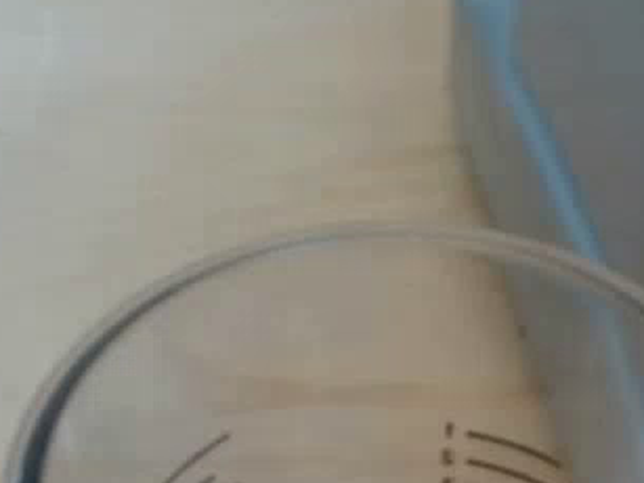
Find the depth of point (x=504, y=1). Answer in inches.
11.2 in or so.
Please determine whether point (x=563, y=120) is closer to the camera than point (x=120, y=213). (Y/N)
Y
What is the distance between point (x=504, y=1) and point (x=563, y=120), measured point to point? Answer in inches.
approx 2.3 in
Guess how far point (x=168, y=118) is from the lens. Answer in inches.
The camera is 14.0 in from point (x=168, y=118).
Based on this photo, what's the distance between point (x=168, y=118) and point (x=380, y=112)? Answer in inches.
Around 2.3 in.
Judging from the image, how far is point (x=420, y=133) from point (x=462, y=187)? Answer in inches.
Somewhere around 1.2 in.
